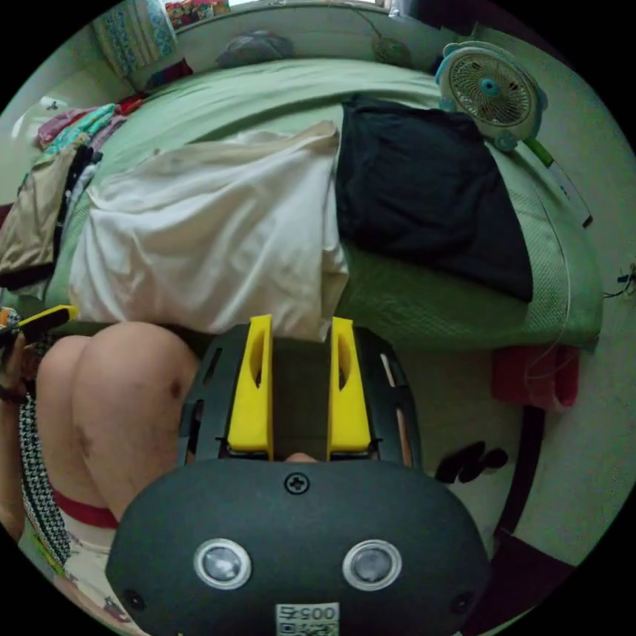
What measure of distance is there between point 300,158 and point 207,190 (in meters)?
0.137

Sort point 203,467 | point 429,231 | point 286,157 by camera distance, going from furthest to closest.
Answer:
point 286,157
point 429,231
point 203,467

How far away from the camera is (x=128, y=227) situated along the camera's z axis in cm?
20.6

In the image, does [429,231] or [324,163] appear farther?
[324,163]

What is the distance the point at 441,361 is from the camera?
2.328 ft

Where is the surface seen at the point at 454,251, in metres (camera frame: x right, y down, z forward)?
(0.161, -0.078, 0.209)

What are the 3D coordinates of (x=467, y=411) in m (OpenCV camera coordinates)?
(0.614, 0.366, 0.666)

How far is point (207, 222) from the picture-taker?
214 mm

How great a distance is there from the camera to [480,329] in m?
0.241

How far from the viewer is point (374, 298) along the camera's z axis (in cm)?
22.7

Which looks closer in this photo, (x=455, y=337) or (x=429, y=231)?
(x=429, y=231)

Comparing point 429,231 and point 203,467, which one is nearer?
point 203,467

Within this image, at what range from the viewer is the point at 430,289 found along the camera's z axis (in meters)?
0.224

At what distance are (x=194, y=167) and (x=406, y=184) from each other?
12.94 inches

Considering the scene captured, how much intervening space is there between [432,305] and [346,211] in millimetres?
145

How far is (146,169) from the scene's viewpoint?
25.6cm

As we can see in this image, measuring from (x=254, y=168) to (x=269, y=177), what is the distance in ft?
0.130

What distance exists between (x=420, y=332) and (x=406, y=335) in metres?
0.019

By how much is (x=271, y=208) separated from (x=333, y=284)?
0.119 metres

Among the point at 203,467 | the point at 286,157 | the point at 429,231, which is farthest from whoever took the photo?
the point at 286,157

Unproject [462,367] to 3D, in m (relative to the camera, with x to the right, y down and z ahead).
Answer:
(0.582, 0.191, 0.706)

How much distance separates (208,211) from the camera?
211 mm

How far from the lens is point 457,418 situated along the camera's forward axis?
2.165 ft
